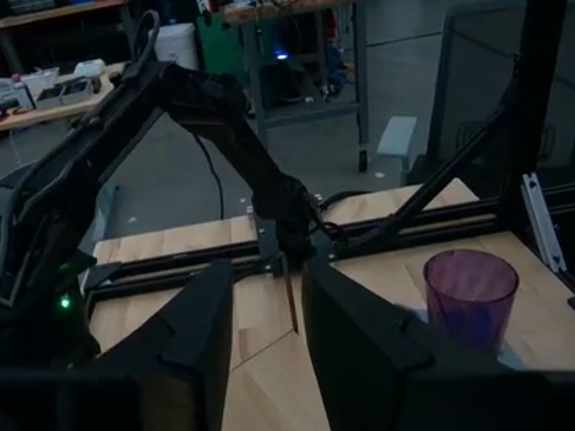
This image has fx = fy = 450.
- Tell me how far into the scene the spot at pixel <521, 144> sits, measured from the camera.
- 0.72 meters
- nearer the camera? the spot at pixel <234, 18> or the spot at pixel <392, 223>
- The spot at pixel <392, 223>
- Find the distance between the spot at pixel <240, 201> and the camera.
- 2.74 meters
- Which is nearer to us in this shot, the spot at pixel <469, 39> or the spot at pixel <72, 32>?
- The spot at pixel <469, 39>
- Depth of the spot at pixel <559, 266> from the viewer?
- 0.73 meters
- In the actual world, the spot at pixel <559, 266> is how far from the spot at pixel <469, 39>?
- 1.07 meters
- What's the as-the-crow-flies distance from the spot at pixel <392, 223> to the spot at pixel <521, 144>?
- 0.22 meters
